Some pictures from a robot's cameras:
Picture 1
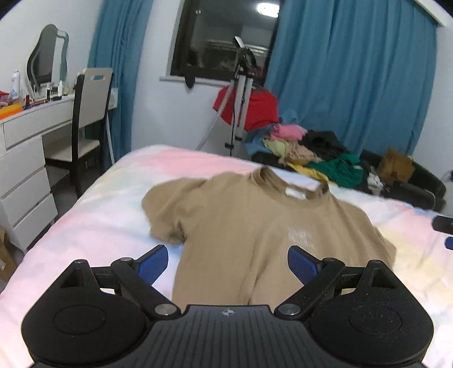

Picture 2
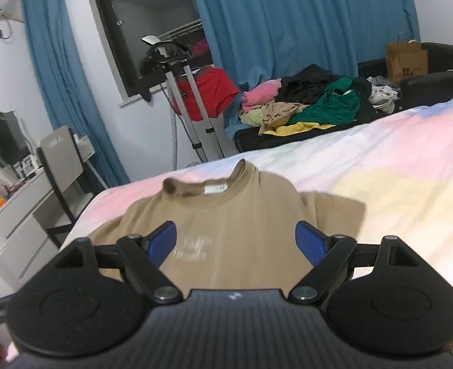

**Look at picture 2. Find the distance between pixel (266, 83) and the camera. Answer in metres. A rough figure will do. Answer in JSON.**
{"answer_m": 1.3}

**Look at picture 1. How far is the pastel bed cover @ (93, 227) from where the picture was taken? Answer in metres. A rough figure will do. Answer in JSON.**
{"answer_m": 0.3}

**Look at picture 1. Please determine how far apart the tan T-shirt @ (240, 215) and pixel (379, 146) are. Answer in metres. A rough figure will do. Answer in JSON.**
{"answer_m": 1.8}

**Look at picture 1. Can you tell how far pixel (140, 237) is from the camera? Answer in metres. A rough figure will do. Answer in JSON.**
{"answer_m": 0.3}

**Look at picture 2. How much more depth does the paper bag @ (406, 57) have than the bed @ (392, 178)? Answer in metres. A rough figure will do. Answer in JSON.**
{"answer_m": 0.6}

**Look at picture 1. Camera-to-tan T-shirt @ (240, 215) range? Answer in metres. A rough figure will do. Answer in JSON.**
{"answer_m": 0.4}

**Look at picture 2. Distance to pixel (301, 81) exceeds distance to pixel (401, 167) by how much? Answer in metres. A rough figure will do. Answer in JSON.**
{"answer_m": 0.8}

